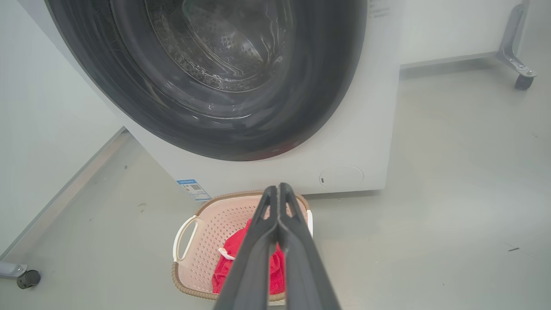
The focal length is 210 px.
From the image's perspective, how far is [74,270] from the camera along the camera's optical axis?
68.1 cm

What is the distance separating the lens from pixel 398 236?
46.7cm

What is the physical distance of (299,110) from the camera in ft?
1.22

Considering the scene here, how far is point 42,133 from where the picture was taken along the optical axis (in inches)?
33.77

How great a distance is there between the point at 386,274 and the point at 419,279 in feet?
0.19

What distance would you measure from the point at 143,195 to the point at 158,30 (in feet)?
2.26

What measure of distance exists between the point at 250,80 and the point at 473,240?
534mm

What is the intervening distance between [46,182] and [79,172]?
14.4 centimetres

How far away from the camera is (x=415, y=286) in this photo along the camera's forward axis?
393mm

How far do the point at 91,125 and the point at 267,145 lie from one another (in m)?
1.12

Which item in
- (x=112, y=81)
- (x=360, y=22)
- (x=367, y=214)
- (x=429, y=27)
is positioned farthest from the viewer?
(x=429, y=27)

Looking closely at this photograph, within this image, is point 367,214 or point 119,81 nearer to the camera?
point 119,81

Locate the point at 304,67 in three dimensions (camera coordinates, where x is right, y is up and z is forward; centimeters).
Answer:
(4.4, 15.7, 31.6)

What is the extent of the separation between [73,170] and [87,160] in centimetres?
8.1

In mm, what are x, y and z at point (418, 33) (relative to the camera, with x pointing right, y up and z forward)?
(533, 513, 758)

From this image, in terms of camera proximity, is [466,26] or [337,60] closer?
[337,60]

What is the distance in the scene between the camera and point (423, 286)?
1.271ft

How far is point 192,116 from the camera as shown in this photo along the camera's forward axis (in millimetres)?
448

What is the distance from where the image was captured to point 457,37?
29.35 inches

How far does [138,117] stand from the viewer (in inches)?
15.63

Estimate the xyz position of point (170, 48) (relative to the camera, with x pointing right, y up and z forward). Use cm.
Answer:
(-19.0, 22.4, 37.8)

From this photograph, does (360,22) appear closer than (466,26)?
Yes

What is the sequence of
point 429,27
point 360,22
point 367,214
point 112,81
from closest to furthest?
point 360,22
point 112,81
point 367,214
point 429,27
